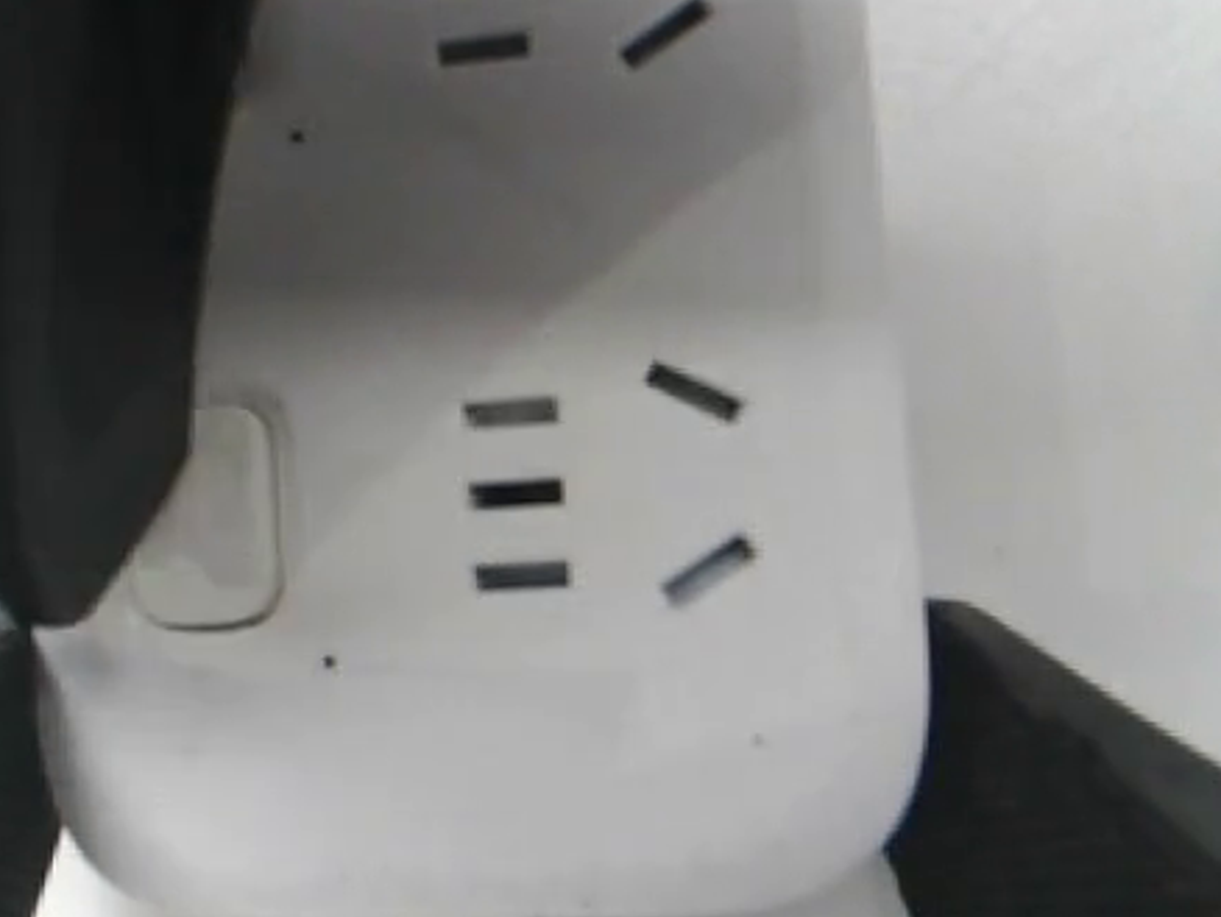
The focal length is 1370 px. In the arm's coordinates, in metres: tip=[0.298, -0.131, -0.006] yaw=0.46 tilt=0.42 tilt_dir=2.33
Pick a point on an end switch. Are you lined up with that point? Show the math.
End switch: at (216, 519)
Spot straight below the gripper: (490, 758)
Offset right in the image ≈ -0.017 m
Offset up in the image ≈ 0.022 m
Image right, in the arm's axes = (cos(yaw), sin(yaw)) = (cos(0.46), sin(0.46)) = (0.896, 0.444)
Image up, in the arm's axes = (-sin(yaw), cos(yaw)) = (-0.444, 0.896)
Move = offset right × image right + offset up × image up = -0.017 × (0.896, 0.444) + 0.022 × (-0.444, 0.896) = (-0.025, 0.012) m
Target = tip + move = (0.298, -0.131) + (-0.025, 0.012) = (0.273, -0.119) m
Length of the move = √((-0.025)² + 0.012²) = 0.028 m
Lined up (within 0.02 m)? 0.028 ≥ 0.02, so no
